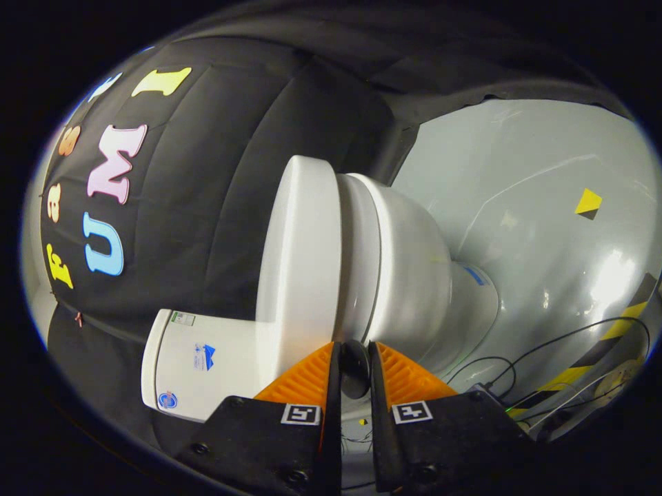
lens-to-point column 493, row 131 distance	35.9 centimetres
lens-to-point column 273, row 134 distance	66.3 centimetres
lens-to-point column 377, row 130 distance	75.7 centimetres
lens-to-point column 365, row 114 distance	71.0 centimetres
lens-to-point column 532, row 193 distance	26.8 centimetres
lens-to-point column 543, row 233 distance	24.1 centimetres
